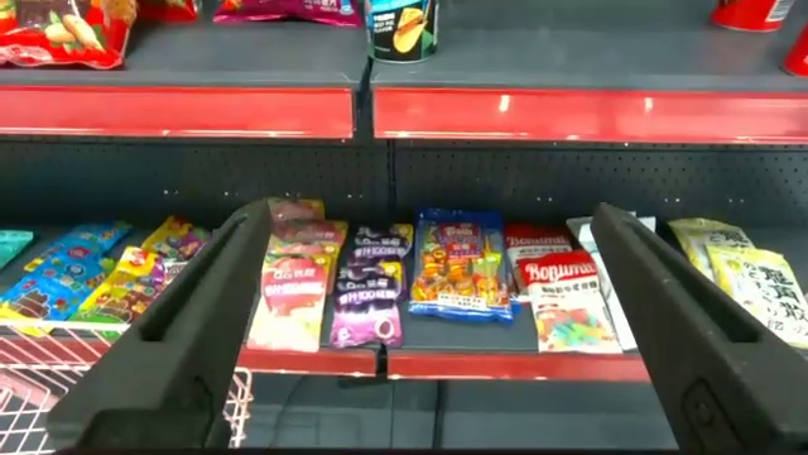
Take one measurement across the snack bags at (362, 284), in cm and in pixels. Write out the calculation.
True span: about 12.0 cm
Edge pixels: (336, 281), (406, 289)
Span in pixels = sqrt((406 - 336)^2 + (289 - 281)^2) = 70 px
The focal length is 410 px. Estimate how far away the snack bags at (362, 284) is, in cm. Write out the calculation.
Depth = focal length * true span / span in pixels = 410 * 12.0 / 70 = 70.3 cm
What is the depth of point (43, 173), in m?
0.761
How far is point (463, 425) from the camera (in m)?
0.924
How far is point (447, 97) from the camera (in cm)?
32.6
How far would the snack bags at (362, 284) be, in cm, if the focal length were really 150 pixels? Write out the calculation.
Depth = focal length * true span / span in pixels = 150 * 12.0 / 70 = 25.7 cm
